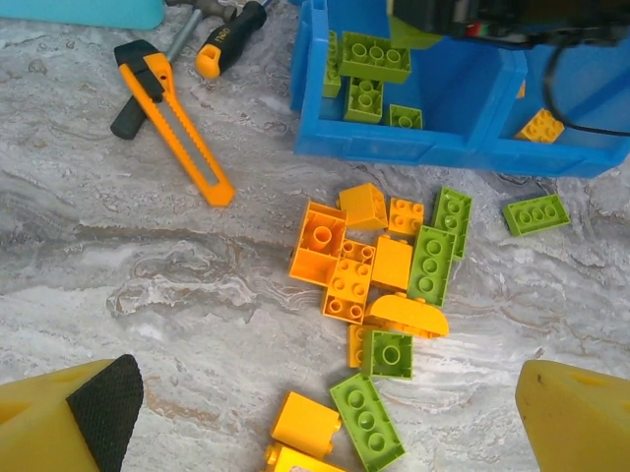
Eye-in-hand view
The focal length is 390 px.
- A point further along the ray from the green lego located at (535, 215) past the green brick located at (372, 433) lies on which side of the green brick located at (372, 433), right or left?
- Left
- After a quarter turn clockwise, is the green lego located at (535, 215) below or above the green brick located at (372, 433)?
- Below
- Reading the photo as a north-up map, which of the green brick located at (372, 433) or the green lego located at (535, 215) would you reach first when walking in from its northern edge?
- The green lego
